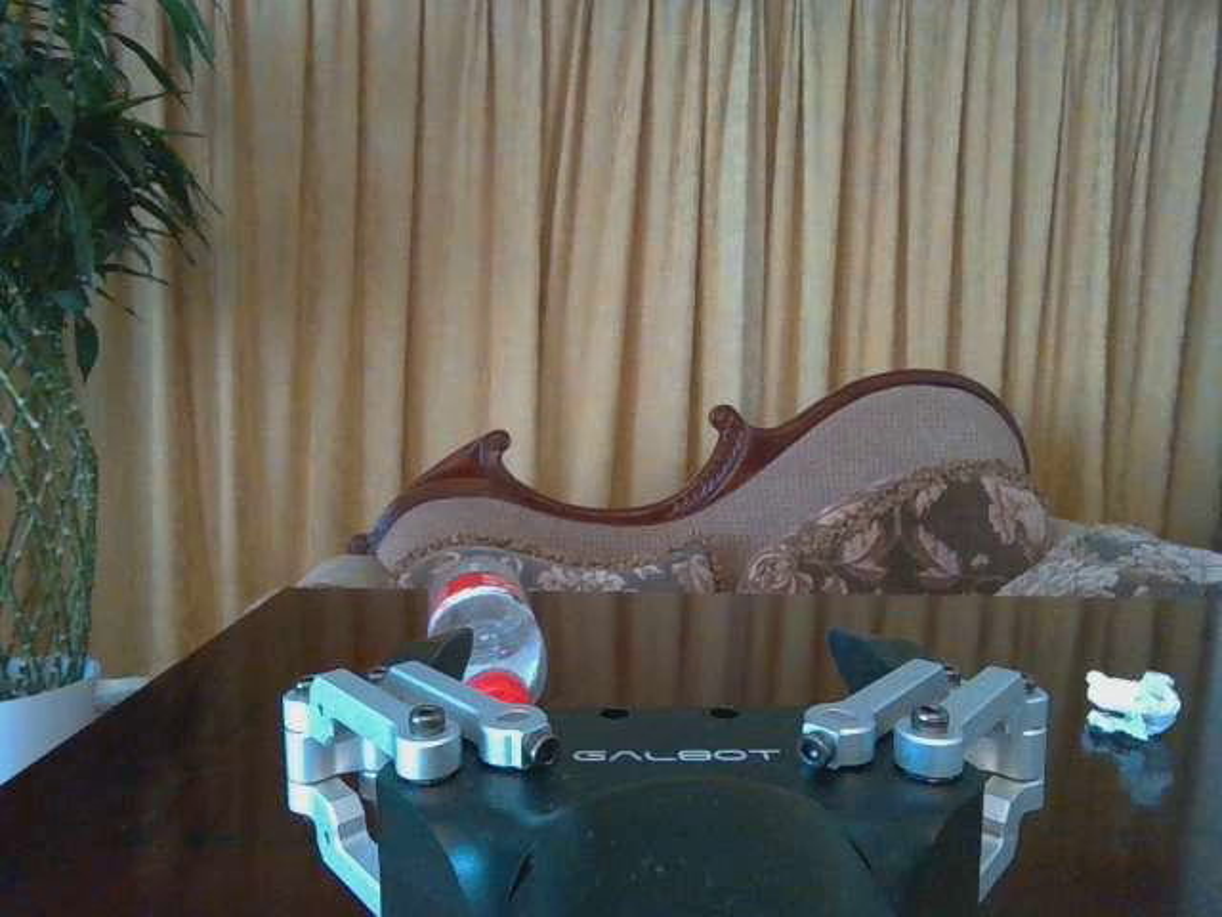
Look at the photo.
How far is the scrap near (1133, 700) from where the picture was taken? 0.402 m.
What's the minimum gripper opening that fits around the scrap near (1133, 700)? 0.033 m.
